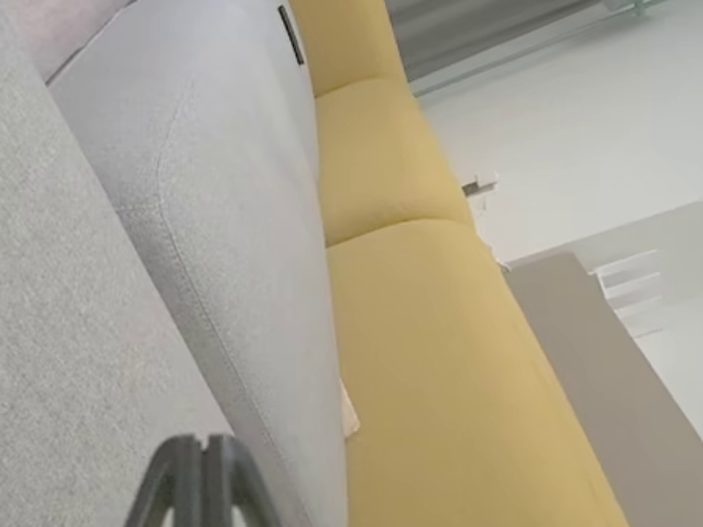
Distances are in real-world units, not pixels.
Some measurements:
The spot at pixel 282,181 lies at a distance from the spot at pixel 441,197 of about 87 centimeters.
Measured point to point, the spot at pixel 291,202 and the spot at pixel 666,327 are 141 centimeters apart.
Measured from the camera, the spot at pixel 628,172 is 240 centimeters away.
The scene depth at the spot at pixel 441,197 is 195 centimeters.
